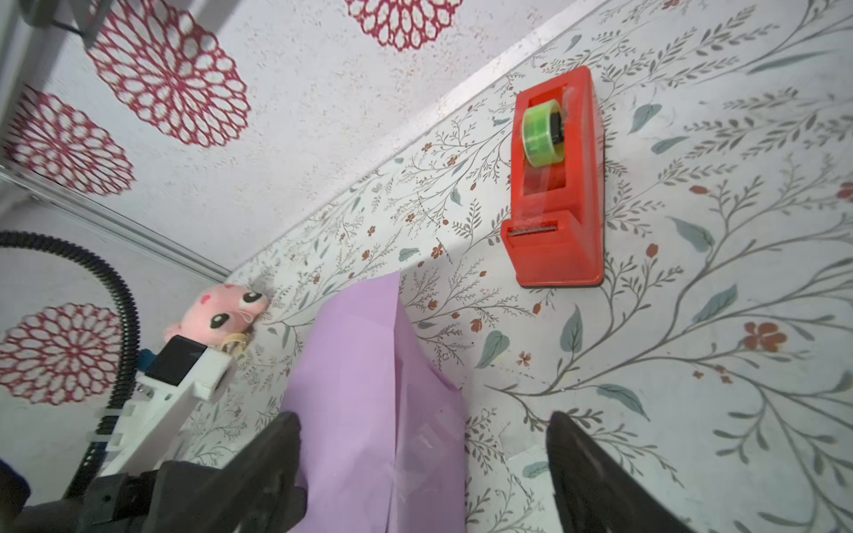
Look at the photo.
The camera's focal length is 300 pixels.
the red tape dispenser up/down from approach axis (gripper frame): Up: 0.03 m
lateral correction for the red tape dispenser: Right
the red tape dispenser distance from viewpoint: 0.22 m
